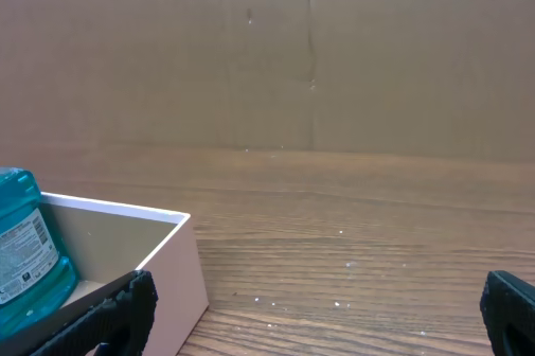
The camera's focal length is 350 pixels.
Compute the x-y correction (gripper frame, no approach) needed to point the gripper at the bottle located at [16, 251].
24.2 cm left and 10.8 cm down
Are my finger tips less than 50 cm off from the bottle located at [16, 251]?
yes
